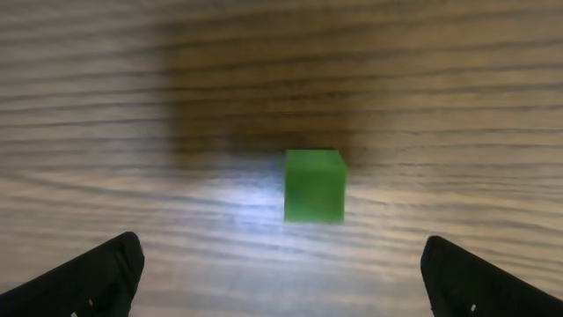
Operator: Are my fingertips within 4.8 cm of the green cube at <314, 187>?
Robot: yes
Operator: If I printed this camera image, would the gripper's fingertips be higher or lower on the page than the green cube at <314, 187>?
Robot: lower
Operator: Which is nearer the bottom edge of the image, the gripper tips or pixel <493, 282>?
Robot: pixel <493, 282>
